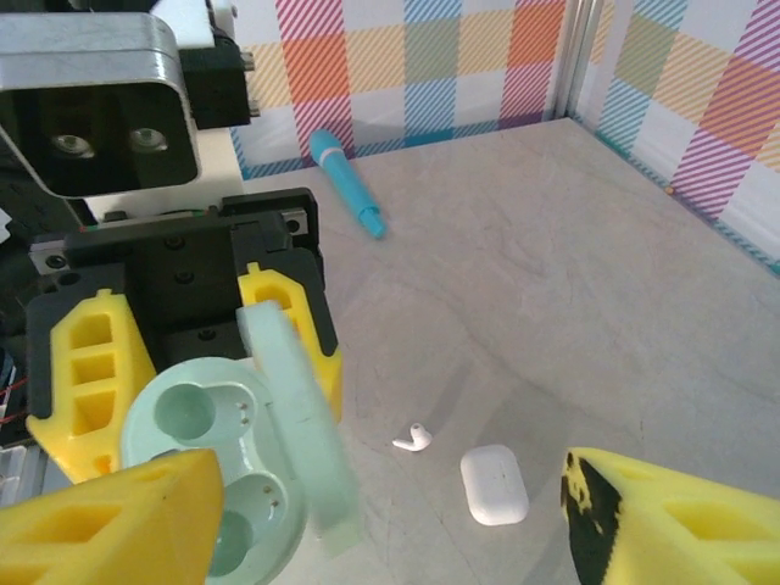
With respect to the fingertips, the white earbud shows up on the right side of the frame.
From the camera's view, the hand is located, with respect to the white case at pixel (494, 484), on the left.
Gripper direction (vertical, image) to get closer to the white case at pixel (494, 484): down.
